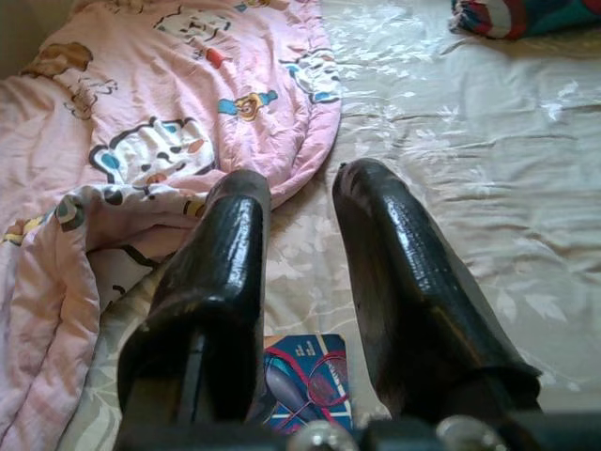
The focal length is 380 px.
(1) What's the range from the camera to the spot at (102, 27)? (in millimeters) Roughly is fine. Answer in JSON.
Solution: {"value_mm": 899}
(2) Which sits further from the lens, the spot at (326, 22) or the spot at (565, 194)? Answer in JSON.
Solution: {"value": "spot at (326, 22)"}
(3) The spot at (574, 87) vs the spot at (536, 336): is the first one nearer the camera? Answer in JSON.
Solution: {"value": false}
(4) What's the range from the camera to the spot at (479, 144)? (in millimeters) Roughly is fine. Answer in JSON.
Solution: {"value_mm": 611}
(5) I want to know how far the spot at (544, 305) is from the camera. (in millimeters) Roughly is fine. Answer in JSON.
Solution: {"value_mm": 413}
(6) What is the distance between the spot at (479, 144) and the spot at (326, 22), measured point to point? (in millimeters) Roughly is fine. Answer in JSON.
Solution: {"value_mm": 542}
